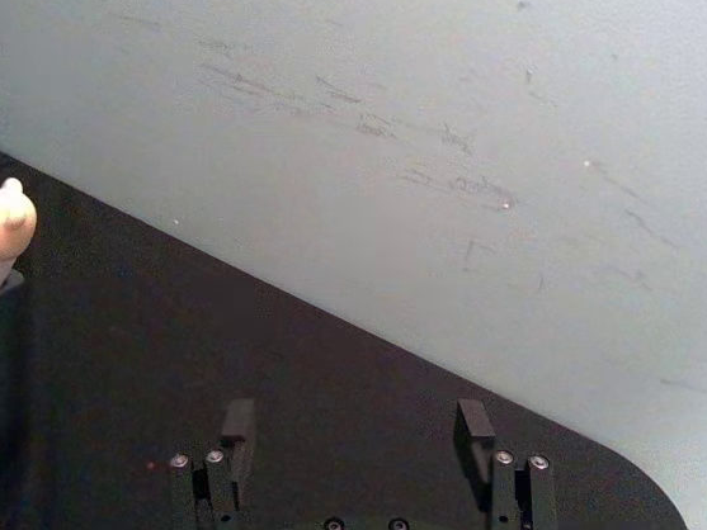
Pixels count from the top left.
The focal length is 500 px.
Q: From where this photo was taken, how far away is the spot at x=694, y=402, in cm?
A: 41.2
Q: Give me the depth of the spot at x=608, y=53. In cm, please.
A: 33.5
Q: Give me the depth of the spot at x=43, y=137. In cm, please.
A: 47.3
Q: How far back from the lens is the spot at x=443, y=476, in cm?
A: 33.6
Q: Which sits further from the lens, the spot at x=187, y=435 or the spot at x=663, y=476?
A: spot at x=663, y=476
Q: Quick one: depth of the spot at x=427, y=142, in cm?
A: 38.7
